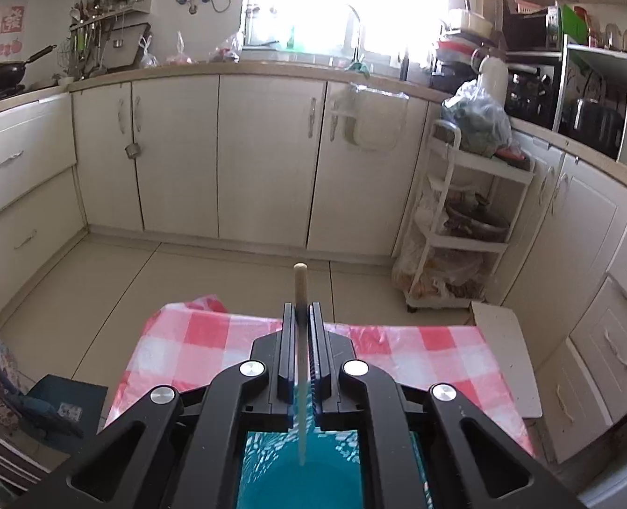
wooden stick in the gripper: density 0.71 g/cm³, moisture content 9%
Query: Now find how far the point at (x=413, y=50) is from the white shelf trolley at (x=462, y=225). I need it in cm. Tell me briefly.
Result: Around 104.2 centimeters.
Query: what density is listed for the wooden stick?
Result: 0.71 g/cm³
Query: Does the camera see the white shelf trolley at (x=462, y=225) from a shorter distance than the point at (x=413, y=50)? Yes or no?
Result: Yes.
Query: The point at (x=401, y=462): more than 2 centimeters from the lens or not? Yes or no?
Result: Yes.
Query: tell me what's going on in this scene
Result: a black two-fingered gripper is holding a thin wooden stick upright above a blue container, with a red and white checked cloth behind it. around it is a kitchen with white cabinets, a tiled floor and a small shelf trolley loaded with bags and a pot. light comes in through a window above the counter.
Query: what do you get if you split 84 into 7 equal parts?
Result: each part is 12.
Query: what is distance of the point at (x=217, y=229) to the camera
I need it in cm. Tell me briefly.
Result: Its depth is about 114.6 centimeters.
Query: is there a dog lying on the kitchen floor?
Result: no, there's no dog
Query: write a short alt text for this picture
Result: a gripper holds a thin wooden stick over a blue container in a kitchen with white cabinets.
